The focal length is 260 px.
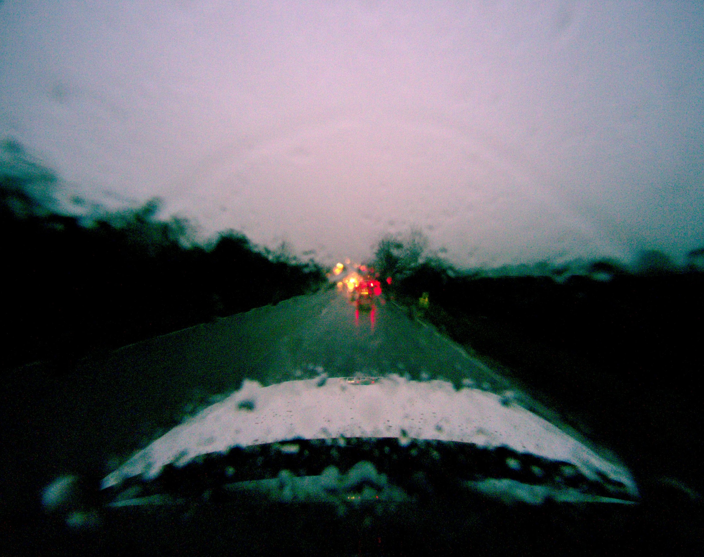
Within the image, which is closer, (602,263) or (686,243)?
(686,243)

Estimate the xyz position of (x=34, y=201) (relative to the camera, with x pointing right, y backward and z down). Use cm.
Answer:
(-1011, -824, -233)

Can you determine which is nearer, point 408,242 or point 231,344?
point 231,344

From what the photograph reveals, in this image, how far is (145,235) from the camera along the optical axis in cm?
1462

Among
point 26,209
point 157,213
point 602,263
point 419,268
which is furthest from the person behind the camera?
point 419,268

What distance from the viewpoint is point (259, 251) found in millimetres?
28871

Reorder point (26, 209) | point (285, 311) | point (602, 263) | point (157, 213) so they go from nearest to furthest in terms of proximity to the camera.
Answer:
point (602, 263) < point (26, 209) < point (285, 311) < point (157, 213)

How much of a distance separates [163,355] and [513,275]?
14.3 meters

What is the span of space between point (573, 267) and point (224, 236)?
24606 mm

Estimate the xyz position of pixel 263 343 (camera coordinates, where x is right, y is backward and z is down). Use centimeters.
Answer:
(-233, -656, 163)

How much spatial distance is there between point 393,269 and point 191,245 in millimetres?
34764

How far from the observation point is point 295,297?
2333 cm

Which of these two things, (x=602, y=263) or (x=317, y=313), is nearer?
(x=602, y=263)

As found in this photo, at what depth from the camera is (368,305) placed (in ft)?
61.4

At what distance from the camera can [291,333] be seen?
763 centimetres

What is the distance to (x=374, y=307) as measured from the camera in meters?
18.7

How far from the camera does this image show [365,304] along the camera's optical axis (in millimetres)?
18713

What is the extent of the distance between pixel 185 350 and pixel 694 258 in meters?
11.7

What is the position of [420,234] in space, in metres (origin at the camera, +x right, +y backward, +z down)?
(8.04, -33.31, -5.33)

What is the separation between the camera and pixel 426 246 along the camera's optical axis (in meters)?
33.1

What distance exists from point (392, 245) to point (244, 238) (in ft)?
93.8

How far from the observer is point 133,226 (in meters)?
14.2

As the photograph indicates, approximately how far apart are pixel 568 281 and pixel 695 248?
3008 mm
